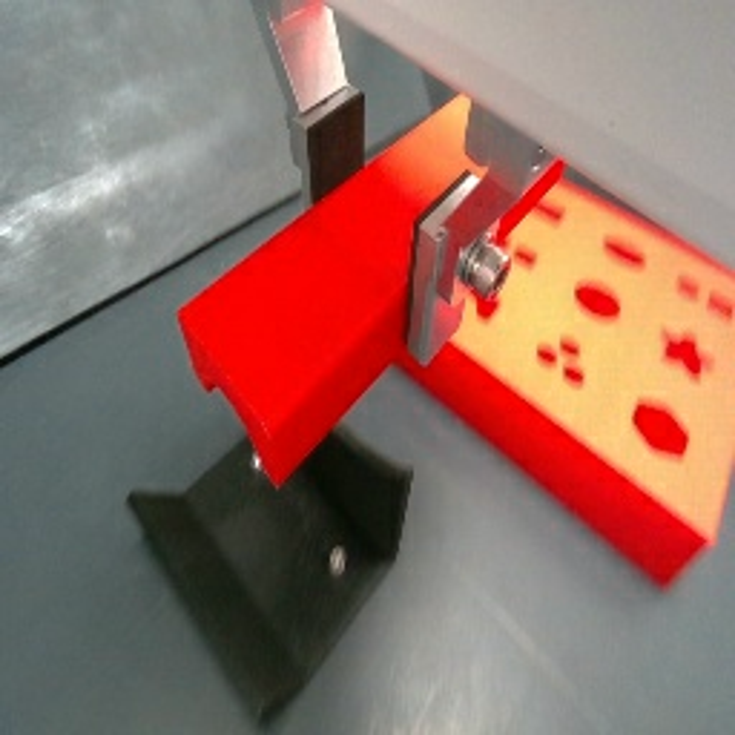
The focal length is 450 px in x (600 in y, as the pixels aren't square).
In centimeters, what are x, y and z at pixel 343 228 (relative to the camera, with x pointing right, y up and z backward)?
(-0.5, 3.3, -14.1)

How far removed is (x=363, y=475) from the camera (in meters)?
0.255

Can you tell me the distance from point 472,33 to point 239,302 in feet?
0.262

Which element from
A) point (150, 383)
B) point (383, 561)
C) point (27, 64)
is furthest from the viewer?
point (27, 64)

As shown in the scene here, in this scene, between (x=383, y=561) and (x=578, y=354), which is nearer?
(x=383, y=561)

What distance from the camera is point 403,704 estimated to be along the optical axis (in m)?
0.239

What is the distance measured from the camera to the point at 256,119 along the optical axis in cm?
47.2

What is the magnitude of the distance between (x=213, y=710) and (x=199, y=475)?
11.3cm

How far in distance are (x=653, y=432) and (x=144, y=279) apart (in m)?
0.407

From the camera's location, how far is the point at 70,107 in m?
0.380

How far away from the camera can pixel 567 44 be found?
0.062 meters

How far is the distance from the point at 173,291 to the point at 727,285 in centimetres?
47.8

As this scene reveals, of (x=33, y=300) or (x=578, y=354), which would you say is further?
(x=33, y=300)

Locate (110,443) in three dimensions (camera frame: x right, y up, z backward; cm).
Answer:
(-17.5, -4.0, -31.3)

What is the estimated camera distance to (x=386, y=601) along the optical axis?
26.7 cm

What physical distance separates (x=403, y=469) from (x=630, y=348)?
0.203 meters

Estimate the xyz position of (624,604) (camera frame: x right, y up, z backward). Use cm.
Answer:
(16.4, -11.0, -27.5)

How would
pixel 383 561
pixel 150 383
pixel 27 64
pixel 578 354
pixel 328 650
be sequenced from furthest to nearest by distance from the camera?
pixel 27 64 > pixel 150 383 > pixel 578 354 > pixel 383 561 > pixel 328 650

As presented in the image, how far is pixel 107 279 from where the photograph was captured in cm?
38.2

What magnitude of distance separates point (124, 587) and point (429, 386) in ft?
0.757

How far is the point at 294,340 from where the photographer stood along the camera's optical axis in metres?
0.120

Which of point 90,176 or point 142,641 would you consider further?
point 90,176

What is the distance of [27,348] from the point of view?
13.96 inches
